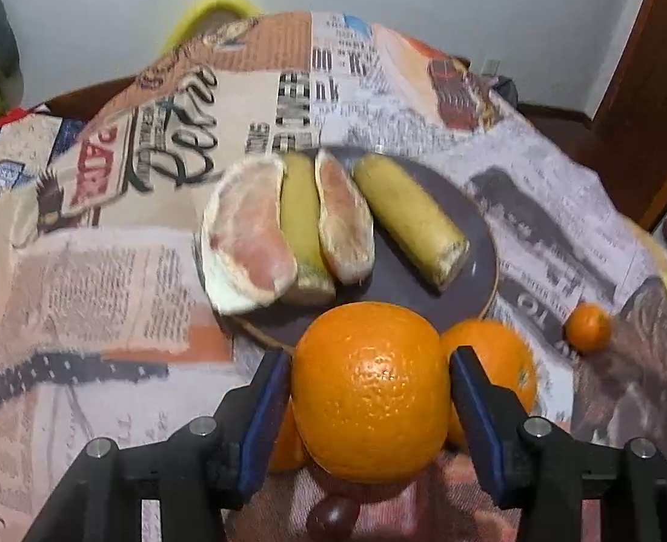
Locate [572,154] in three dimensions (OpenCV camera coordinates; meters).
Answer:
(1.249, -0.617, 1.609)

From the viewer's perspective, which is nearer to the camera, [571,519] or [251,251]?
[571,519]

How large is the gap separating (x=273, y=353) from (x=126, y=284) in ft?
0.49

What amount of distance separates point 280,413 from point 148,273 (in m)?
0.16

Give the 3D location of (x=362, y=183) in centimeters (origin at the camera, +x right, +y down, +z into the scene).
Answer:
(2.0, -6.2, 25.9)

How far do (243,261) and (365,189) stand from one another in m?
0.11

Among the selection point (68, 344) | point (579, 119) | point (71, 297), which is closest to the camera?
point (68, 344)

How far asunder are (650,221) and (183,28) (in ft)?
6.20

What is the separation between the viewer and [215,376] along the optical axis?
0.604 feet

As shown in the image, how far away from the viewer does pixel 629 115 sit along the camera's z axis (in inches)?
58.87

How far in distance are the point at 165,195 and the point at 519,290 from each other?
0.906ft

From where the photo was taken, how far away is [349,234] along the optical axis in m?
0.22

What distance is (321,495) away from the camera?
0.15 meters

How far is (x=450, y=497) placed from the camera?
0.15 metres

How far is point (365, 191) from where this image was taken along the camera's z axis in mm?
256

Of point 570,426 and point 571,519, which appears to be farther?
point 570,426

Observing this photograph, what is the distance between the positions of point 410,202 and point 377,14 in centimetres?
141.6

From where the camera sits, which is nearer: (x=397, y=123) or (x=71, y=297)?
(x=71, y=297)

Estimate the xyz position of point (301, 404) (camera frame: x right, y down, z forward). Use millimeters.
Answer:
(-10, 41, 110)

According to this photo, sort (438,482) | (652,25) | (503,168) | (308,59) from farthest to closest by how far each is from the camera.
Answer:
(652,25) > (308,59) > (503,168) > (438,482)

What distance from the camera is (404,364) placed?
10.5 cm

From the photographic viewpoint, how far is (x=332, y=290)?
8.12 inches

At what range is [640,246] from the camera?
30.7 cm
